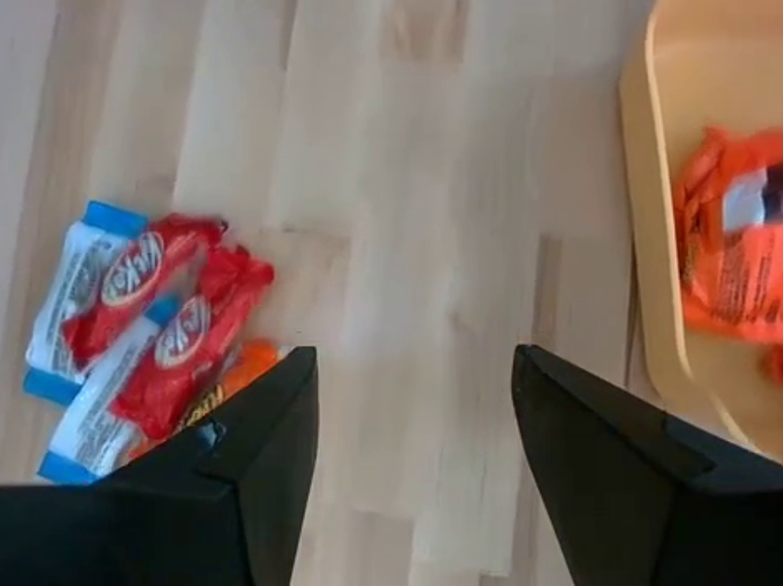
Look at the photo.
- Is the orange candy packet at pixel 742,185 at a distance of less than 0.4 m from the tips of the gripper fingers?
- yes
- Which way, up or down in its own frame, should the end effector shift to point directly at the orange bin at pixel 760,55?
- The gripper should go up.
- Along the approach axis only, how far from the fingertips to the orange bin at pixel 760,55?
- 7.3 in ahead.
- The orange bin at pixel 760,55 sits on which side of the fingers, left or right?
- Hmm, right.
